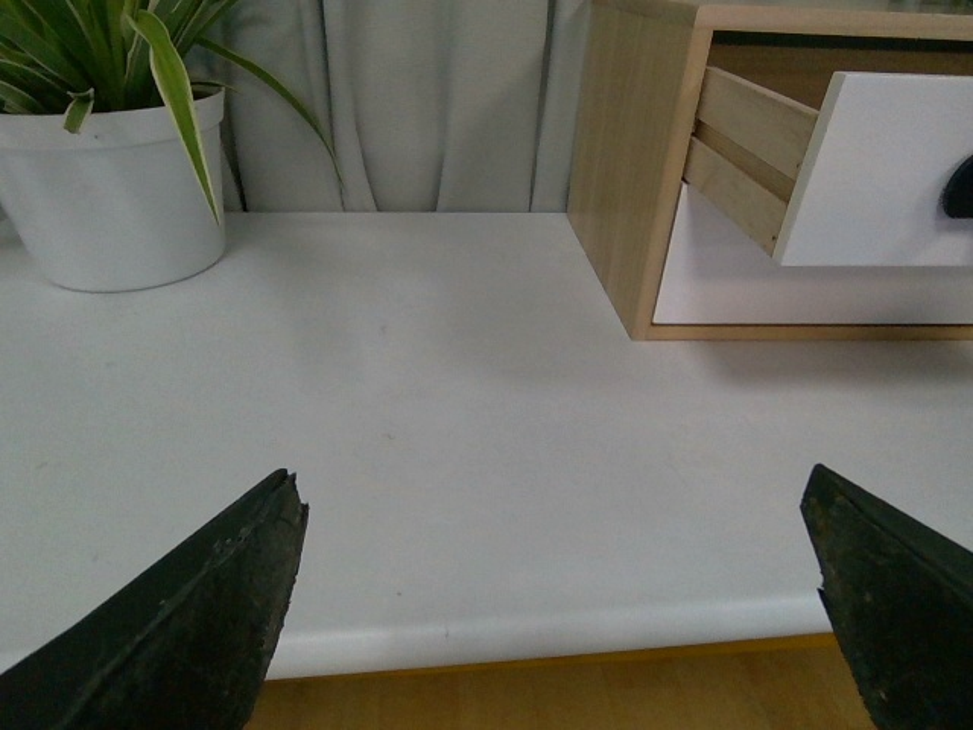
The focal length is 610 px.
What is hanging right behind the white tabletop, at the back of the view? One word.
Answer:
Curtain
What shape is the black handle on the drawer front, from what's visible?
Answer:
The visible part looks rounded on top with a flat bottom edge, like part of a half-circle.
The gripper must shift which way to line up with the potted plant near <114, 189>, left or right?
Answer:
Horizontally, the potted plant near <114, 189> is offset from the gripper to the left.
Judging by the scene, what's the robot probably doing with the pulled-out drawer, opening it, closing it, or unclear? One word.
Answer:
Unclear
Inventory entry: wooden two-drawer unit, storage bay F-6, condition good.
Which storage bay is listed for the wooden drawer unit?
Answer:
Bay F-6
